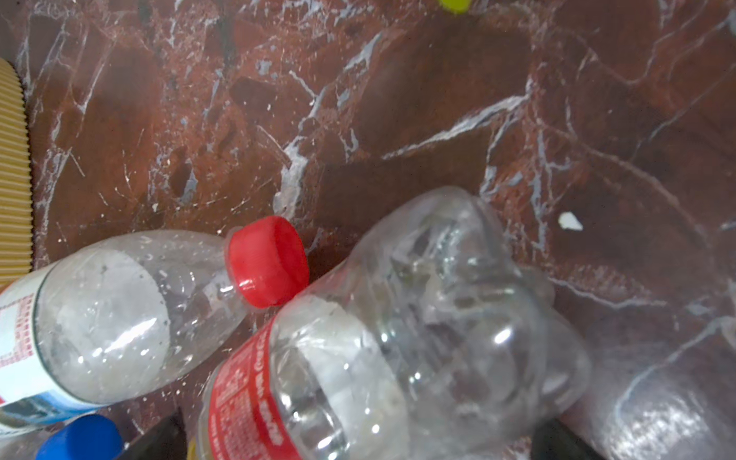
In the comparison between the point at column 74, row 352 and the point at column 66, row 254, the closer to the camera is the point at column 74, row 352.
